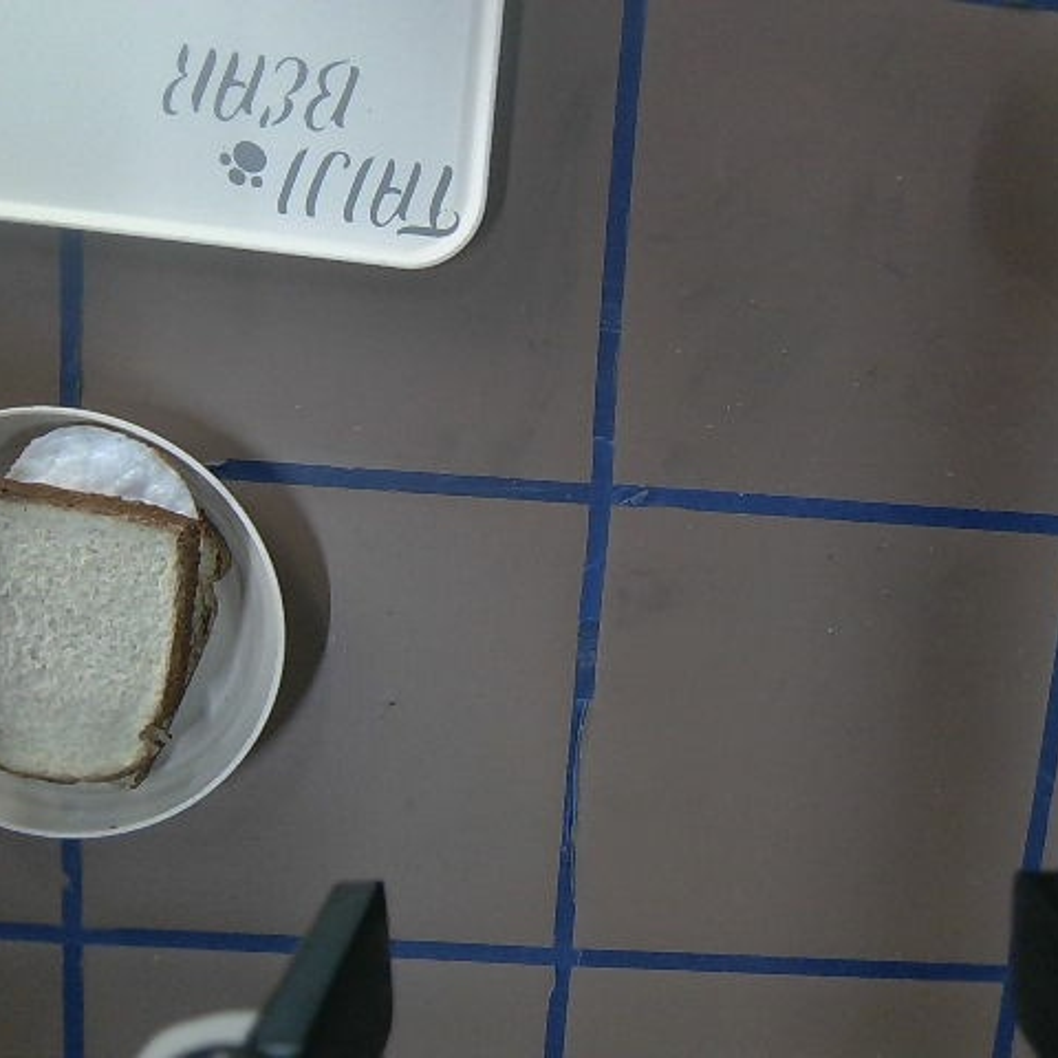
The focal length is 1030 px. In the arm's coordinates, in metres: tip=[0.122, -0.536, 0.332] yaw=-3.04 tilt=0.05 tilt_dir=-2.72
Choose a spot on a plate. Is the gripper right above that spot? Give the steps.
Plate: at (223, 710)
Where the gripper would land: (613, 581)
Offset right in the picture ≈ -0.192 m
Offset up in the picture ≈ -0.058 m
Picture right, in the arm's axes = (cos(yaw), sin(yaw)) = (cos(-3.04), sin(-3.04)) = (-0.995, -0.101)
Picture up, in the arm's axes = (-sin(yaw), cos(yaw)) = (0.101, -0.995)
Move = offset right * picture right + offset up * picture up = -0.192 * (-0.995, -0.101) + (-0.058) * (0.101, -0.995) = (0.185, 0.077) m
Goal = tip + move = (0.122, -0.536) + (0.185, 0.077) = (0.307, -0.459) m
Distance to move = sqrt(0.185^2 + 0.077^2) = 0.200 m
Lined up (within 0.02 m)? 0.200 >= 0.02, so no
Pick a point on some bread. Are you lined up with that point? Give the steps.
Bread: at (76, 600)
Where the gripper would land: (613, 581)
Offset right in the picture ≈ -0.240 m
Offset up in the picture ≈ 0.004 m
Picture right, in the arm's axes = (cos(yaw), sin(yaw)) = (cos(-3.04), sin(-3.04)) = (-0.995, -0.101)
Picture up, in the arm's axes = (-sin(yaw), cos(yaw)) = (0.101, -0.995)
Move = offset right * picture right + offset up * picture up = -0.240 * (-0.995, -0.101) + 0.004 * (0.101, -0.995) = (0.239, 0.020) m
Goal = tip + move = (0.122, -0.536) + (0.239, 0.020) = (0.361, -0.516) m
Distance to move = sqrt(0.239^2 + 0.020^2) = 0.240 m
Lined up (within 0.02 m)? 0.240 >= 0.02, so no
